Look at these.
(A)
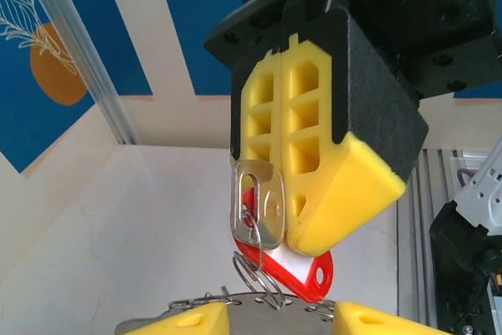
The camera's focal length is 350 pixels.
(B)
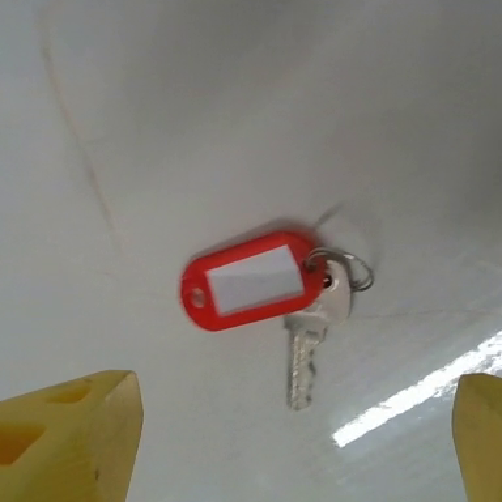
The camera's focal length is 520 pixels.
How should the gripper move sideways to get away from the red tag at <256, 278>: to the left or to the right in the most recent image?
right
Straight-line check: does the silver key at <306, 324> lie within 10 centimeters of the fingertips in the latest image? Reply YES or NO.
YES
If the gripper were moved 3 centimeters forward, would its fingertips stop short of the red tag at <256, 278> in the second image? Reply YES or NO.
YES
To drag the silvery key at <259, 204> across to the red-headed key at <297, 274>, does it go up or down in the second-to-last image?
down
